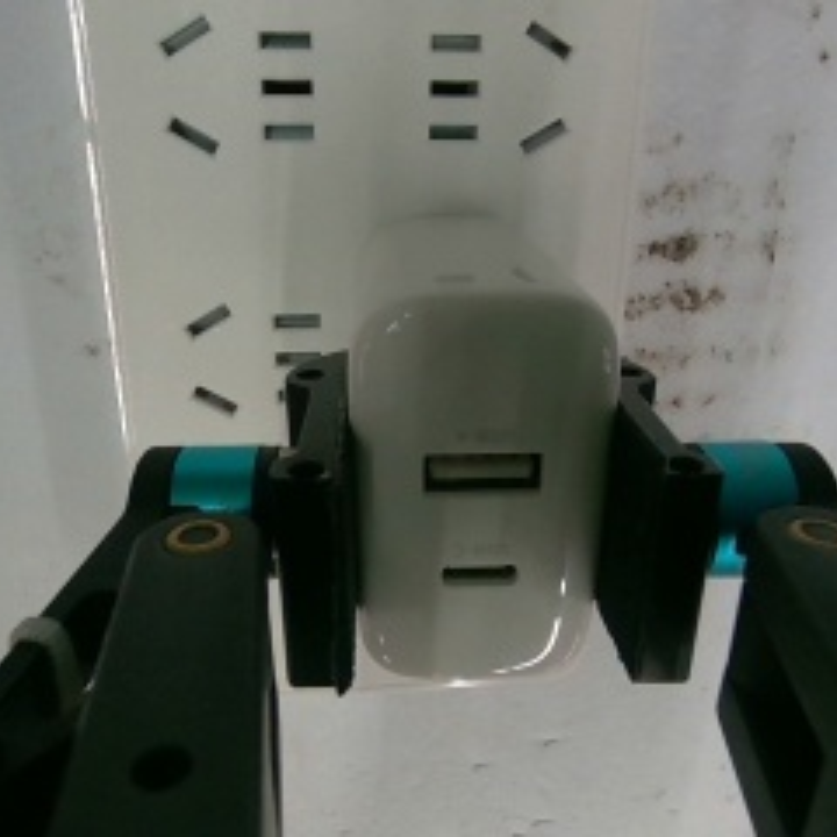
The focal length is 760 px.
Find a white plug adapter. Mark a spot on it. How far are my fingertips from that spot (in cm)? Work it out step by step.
Where the fingertips would meet: at (449, 462), depth ≈ 11.2 cm
White plug adapter: at (486, 364), depth ≈ 8.8 cm
Ahead = object depth − fingertip depth = 8.8 − 11.2 = -2.4 cm
Right of the fingertips ≈ 0.2 cm
Down from the fingertips ≈ -1.3 cm
Total distance = √(ahead² + right² + down²) = √((-2.4)² + 0.2² + (-1.3)²) = 2.7 cm
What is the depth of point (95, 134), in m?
0.113
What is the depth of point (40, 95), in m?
0.134
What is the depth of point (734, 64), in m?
0.144
